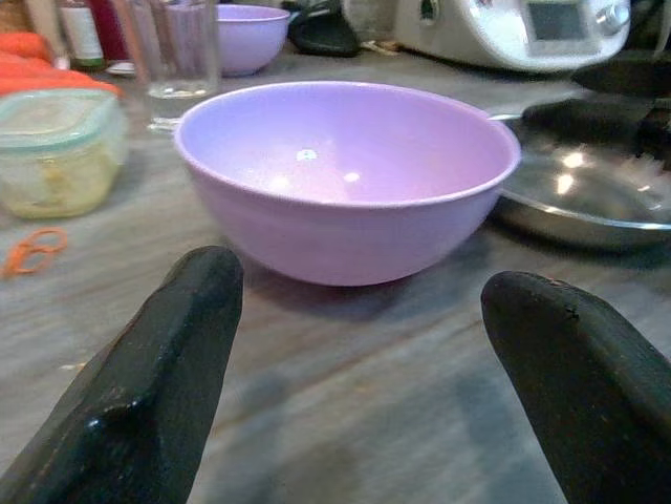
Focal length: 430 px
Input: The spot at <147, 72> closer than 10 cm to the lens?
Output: no
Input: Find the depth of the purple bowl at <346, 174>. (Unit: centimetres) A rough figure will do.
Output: Depth: 24 cm.
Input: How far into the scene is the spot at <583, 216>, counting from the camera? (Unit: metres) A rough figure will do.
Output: Looks like 0.19 m.
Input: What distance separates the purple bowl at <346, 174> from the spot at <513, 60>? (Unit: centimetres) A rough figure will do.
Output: It's about 40 cm.
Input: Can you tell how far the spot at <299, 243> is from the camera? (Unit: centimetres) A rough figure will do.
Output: 15 cm from the camera.
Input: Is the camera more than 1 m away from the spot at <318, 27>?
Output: no
